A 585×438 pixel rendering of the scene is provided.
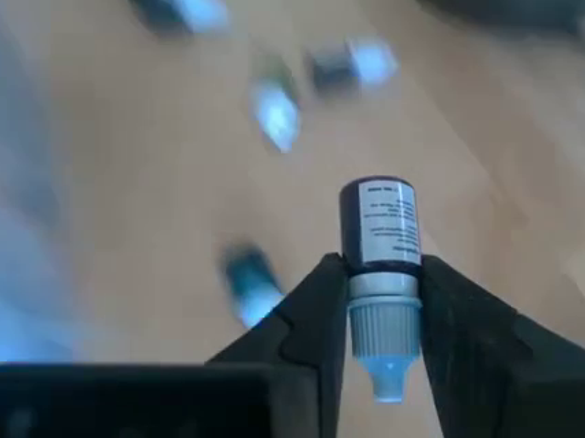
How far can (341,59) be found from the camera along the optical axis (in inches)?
9.31

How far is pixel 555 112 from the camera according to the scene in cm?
23.8

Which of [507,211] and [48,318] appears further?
[507,211]

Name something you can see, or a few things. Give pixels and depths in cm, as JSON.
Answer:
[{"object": "bottle", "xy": [380, 247], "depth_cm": 9.3}]

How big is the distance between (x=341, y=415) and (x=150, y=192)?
0.424 ft

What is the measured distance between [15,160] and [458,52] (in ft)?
0.810

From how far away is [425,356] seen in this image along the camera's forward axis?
0.092 meters

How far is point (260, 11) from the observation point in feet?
0.914

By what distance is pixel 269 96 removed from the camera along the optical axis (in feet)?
0.723

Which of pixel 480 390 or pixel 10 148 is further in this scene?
pixel 10 148

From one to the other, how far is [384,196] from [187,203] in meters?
0.130

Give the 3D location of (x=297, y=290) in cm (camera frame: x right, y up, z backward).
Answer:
(0.1, -1.4, -8.8)

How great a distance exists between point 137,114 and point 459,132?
169 millimetres

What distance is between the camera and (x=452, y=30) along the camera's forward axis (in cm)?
27.2

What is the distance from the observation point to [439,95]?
244 millimetres

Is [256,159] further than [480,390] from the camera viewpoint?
Yes

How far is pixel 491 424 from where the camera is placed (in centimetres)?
6.2

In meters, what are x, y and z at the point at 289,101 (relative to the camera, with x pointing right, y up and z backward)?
(-0.001, 0.063, -0.241)
